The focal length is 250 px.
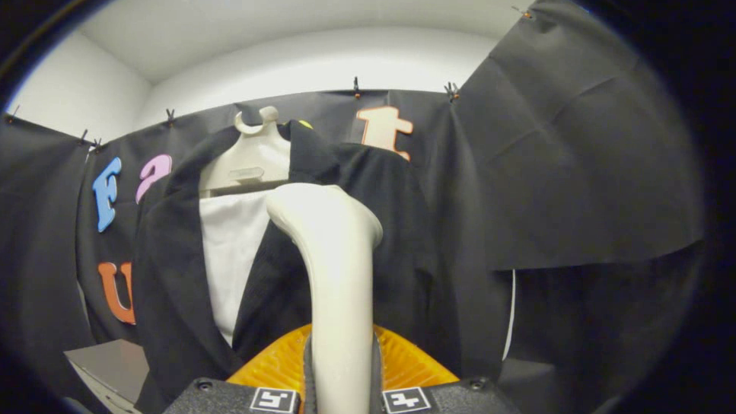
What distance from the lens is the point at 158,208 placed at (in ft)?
0.705

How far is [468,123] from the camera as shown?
2.521ft

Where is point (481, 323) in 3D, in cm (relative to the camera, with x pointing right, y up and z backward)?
(35.7, -39.4, -60.6)

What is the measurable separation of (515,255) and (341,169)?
543mm

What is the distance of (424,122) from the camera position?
83.4 cm

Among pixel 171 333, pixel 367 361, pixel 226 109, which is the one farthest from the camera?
pixel 226 109

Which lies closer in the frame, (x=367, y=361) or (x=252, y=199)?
(x=367, y=361)

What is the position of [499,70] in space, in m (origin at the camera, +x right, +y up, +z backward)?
(0.404, 0.479, -0.536)

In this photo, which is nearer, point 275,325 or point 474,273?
point 275,325

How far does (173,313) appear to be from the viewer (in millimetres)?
172

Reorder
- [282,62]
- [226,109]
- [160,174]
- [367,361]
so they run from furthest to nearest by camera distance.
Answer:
[282,62] → [226,109] → [160,174] → [367,361]

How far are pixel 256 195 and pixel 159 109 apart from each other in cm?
119.0

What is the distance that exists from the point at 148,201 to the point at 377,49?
1.166 meters

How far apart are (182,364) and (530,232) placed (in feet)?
2.343

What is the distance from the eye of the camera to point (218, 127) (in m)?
0.721

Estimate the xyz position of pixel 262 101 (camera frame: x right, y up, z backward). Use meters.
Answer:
(-0.376, 0.459, -0.767)

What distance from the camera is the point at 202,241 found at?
0.223 meters

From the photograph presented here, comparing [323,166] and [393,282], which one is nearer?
[393,282]

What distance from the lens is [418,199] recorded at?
0.846ft

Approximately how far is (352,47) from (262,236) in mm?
1163

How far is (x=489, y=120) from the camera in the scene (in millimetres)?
646

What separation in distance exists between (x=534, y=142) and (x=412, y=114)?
0.471 metres

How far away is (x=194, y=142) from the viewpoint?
27.47 inches
